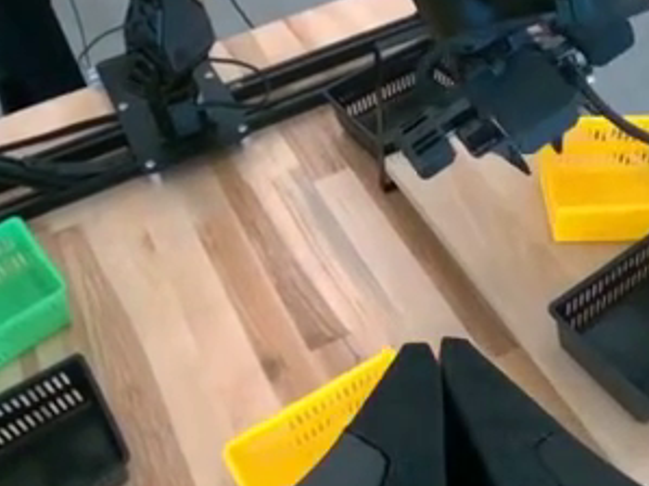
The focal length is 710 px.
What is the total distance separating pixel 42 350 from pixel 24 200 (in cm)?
19.1

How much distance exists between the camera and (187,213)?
742mm

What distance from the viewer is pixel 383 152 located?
72.0 centimetres

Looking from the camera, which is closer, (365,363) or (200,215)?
(365,363)

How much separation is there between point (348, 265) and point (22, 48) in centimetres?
70.9

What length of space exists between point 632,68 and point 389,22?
1532mm

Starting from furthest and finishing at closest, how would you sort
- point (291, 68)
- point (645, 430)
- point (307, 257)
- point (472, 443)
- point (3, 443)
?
point (291, 68), point (307, 257), point (3, 443), point (645, 430), point (472, 443)

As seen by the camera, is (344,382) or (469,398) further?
(344,382)

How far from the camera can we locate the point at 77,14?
2.40 meters

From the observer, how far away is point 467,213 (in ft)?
2.14

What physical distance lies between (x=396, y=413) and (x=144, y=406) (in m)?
0.57

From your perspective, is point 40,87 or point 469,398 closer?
point 469,398

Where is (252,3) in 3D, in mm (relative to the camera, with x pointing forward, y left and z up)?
(2472, 247, 838)

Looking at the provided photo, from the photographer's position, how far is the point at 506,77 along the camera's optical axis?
18.61 inches

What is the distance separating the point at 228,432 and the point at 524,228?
317 mm

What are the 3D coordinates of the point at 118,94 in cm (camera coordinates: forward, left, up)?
(82.2, 23.7, 17.1)

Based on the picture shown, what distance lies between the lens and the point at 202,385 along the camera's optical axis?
0.61 meters

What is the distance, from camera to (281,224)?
0.72 meters

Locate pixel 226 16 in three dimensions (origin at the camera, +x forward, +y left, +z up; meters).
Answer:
(2.427, 0.331, 0.777)

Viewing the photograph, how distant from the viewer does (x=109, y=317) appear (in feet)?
2.19

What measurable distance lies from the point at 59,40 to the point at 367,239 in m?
0.70

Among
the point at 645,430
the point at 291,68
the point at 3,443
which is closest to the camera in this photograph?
the point at 645,430

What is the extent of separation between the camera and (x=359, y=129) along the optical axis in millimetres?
756
